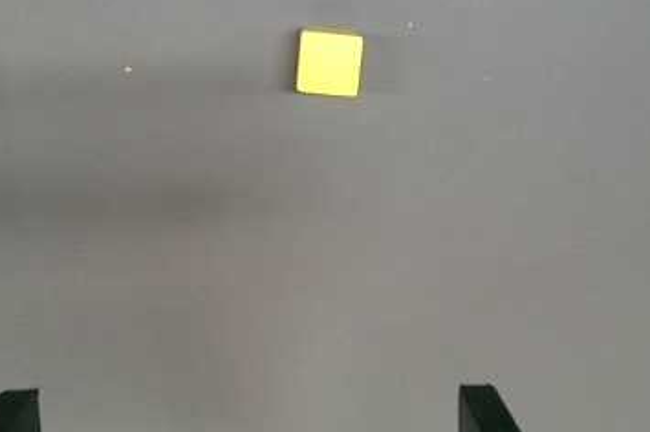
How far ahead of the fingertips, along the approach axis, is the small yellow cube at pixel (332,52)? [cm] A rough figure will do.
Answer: Close to 42 cm.
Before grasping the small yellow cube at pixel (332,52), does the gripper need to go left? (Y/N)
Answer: N
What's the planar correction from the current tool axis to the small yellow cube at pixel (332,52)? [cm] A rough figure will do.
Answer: Move the gripper 4 cm right and 8 cm up.
